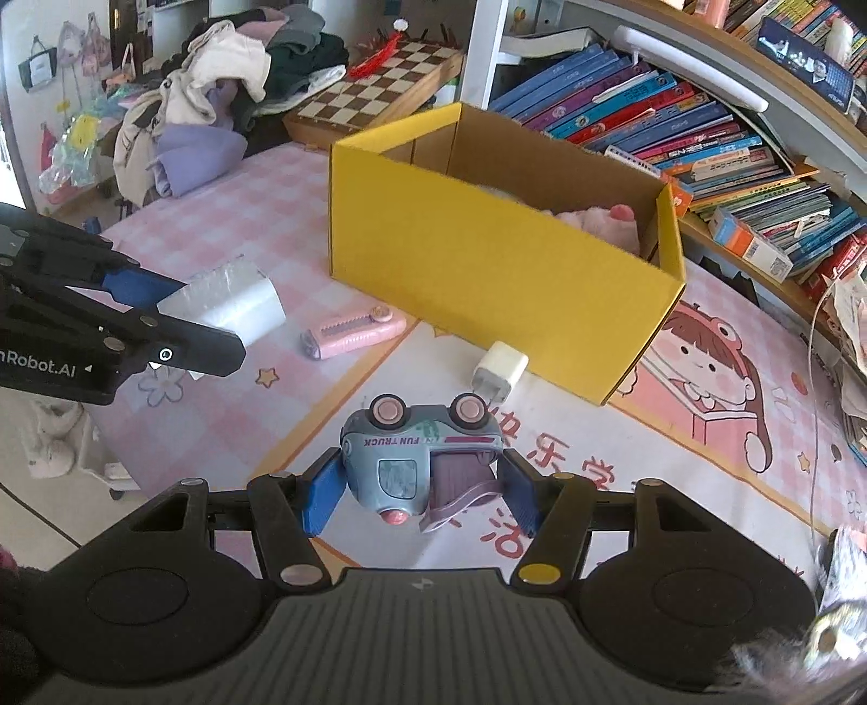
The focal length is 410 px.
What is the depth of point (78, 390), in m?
0.084
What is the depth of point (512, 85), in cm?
55.2
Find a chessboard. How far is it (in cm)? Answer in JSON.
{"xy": [420, 69], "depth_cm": 50.0}
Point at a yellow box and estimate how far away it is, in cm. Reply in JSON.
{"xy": [483, 265], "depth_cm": 24.8}
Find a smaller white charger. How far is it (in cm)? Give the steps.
Position in the image: (501, 368)
Opposite edges: (480, 362), (515, 385)
Size in pixels = sqrt((515 - 480)^2 + (385 - 362)^2) = 42 px
Real size ≈ 2.7 cm
Distance = focal length * real size / size in pixels = 410 * 2.7 / 42 = 26.4 cm
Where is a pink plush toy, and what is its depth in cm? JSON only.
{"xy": [615, 226], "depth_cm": 31.2}
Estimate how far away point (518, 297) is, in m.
0.250
